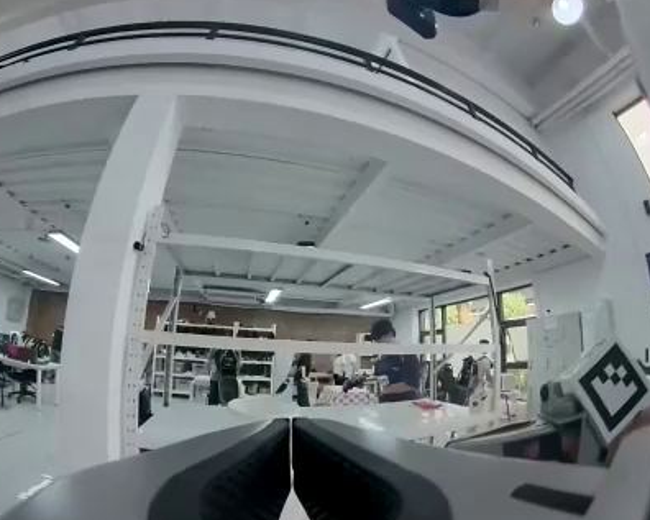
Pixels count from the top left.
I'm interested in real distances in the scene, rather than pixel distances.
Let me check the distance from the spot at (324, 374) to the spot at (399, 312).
8.2 ft
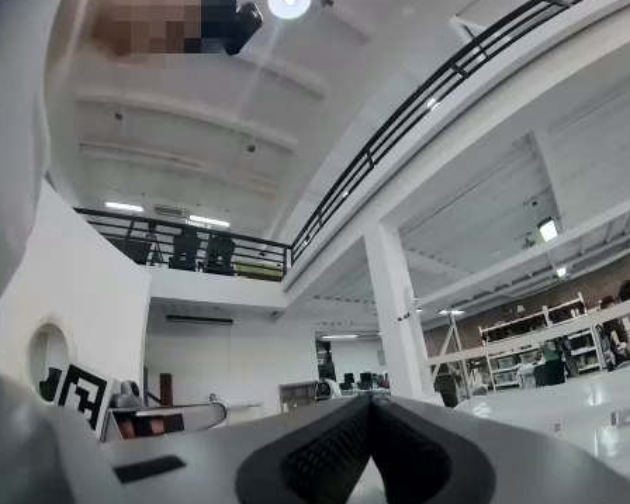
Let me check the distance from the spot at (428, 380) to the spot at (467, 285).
2.3 ft
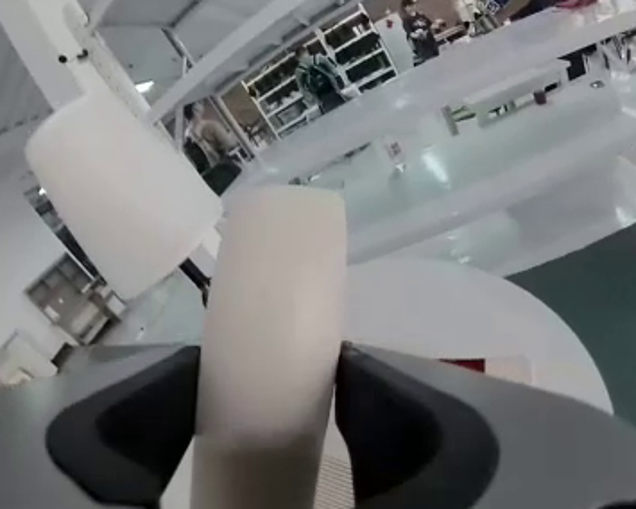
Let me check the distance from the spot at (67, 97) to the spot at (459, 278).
4.0 ft
